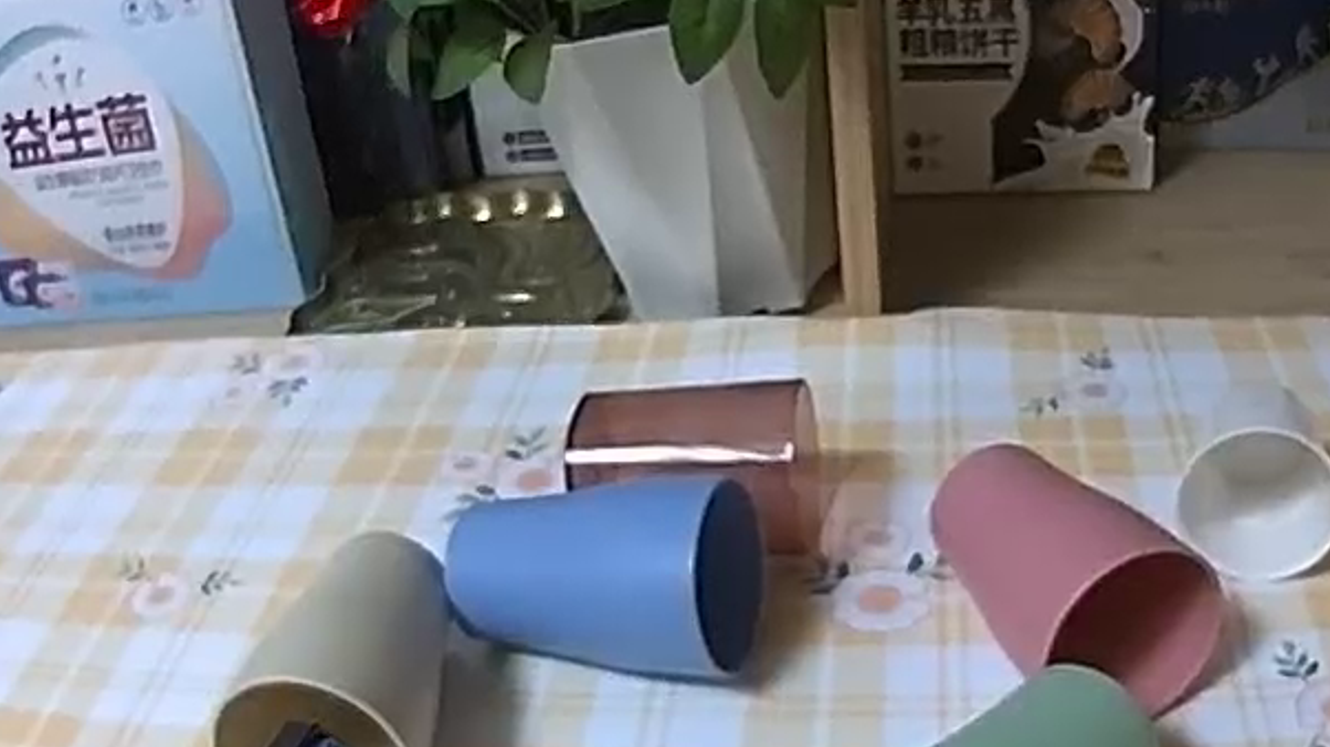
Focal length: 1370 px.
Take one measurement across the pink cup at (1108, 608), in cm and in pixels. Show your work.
True size ≈ 11.9 cm
Opposite edges: (930, 510), (1211, 664)
Size in the image = sqrt((1211 - 930)^2 + (664 - 510)^2) = 320 px
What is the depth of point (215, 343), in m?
0.736
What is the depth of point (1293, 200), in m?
0.879
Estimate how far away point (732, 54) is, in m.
0.651
